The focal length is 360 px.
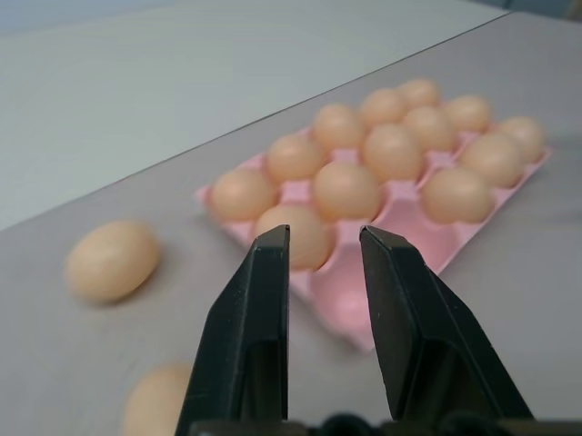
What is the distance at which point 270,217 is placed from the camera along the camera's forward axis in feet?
0.61

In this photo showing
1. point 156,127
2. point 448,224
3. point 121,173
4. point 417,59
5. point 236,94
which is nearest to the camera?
point 448,224

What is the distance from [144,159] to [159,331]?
0.16m

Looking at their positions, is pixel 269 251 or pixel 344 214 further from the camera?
pixel 344 214

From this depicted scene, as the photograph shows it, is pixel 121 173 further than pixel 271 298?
Yes

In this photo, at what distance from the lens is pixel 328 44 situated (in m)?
0.48

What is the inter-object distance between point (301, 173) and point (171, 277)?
100mm

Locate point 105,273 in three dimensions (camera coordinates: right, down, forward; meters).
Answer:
(-0.094, 0.028, 0.179)

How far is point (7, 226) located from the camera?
23.2 cm

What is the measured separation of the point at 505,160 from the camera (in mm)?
225

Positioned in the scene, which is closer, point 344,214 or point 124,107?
point 344,214

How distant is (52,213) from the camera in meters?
0.24

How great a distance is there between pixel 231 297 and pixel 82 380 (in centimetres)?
14.1

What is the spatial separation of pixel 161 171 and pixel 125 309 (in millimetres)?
123

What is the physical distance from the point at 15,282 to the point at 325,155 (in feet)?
0.66

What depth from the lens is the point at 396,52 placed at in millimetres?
466

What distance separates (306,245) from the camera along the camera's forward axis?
0.599 feet

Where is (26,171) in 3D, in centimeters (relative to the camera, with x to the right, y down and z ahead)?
(-20.4, -3.7, 27.2)

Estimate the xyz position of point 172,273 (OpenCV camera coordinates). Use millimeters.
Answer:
(-70, 32, 210)

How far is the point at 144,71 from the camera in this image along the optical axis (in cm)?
40.3

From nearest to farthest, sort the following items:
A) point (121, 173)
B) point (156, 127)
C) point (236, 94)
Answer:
point (121, 173)
point (156, 127)
point (236, 94)

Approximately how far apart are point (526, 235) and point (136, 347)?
0.25m

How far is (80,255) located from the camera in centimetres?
17.8
